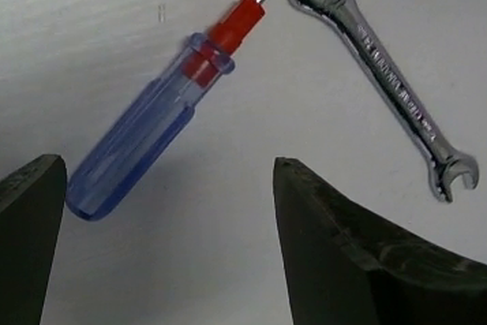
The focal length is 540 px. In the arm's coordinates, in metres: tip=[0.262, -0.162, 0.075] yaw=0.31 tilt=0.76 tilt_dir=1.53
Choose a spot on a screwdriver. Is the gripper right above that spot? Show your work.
Screwdriver: at (158, 114)
Going straight down, the gripper lands at: (130, 130)
Offset right in the picture: about 0.010 m
Offset up in the picture: about 0.006 m
Picture right, in the arm's axes = (cos(yaw), sin(yaw)) = (cos(0.31), sin(0.31)) = (0.952, 0.305)
Picture up, in the arm's axes = (-sin(yaw), cos(yaw)) = (-0.305, 0.952)
Move = offset right * picture right + offset up * picture up = 0.010 * (0.952, 0.305) + 0.006 * (-0.305, 0.952) = (0.008, 0.009) m
New position = tip + move = (0.262, -0.162) + (0.008, 0.009) = (0.270, -0.153) m
Length of the move = sqrt(0.008^2 + 0.009^2) = 0.012 m
Lined up (within 0.02 m)? 0.012 < 0.02, so yes
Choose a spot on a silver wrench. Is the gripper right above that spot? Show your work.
Silver wrench: at (328, 0)
Going straight down, the gripper lands at: (130, 130)
Offset right in the picture: about 0.084 m
Offset up in the picture: about 0.048 m
Picture right, in the arm's axes = (cos(yaw), sin(yaw)) = (cos(0.31), sin(0.31)) = (0.952, 0.305)
Picture up, in the arm's axes = (-sin(yaw), cos(yaw)) = (-0.305, 0.952)
Move = offset right * picture right + offset up * picture up = 0.084 * (0.952, 0.305) + 0.048 * (-0.305, 0.952) = (0.065, 0.071) m
New position = tip + move = (0.262, -0.162) + (0.065, 0.071) = (0.327, -0.091) m
Length of the move = sqrt(0.065^2 + 0.071^2) = 0.096 m
Lined up (within 0.02 m)? 0.096 >= 0.02, so no
